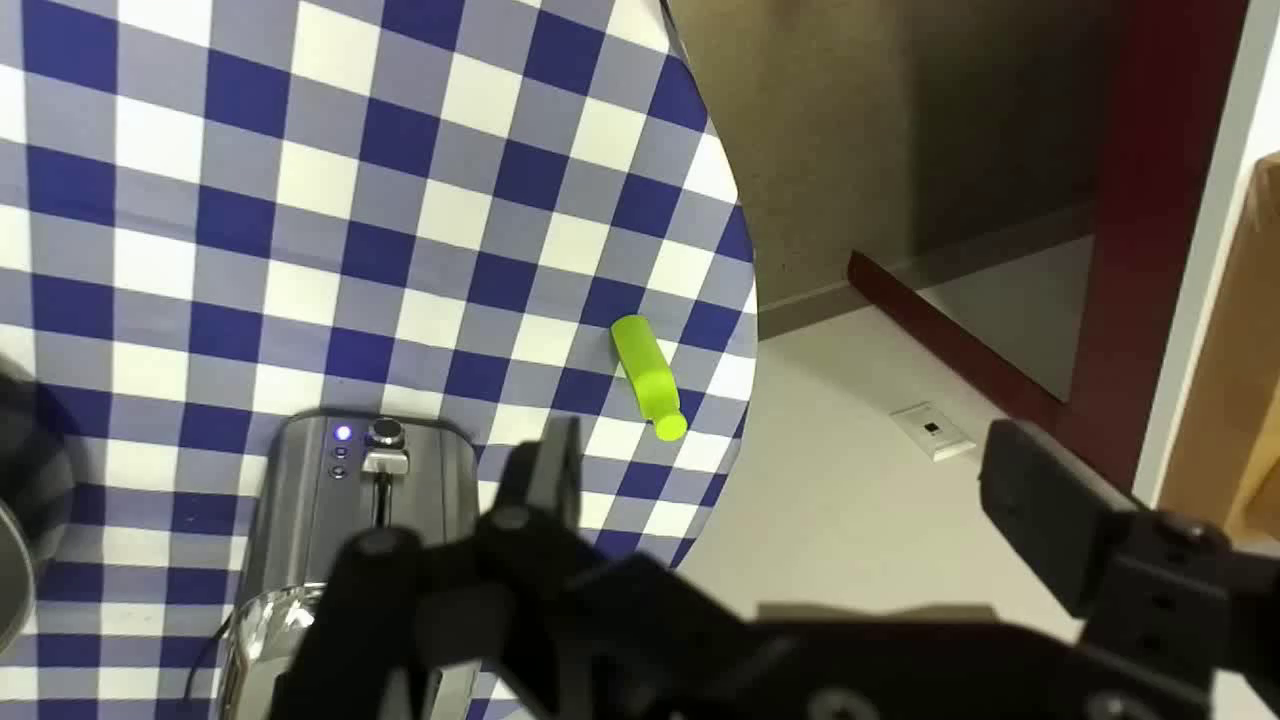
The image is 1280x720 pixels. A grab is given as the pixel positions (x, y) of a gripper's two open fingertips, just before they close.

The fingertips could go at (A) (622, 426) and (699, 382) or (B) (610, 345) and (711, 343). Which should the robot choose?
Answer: A

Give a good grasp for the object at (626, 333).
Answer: [[614, 416], [699, 390]]

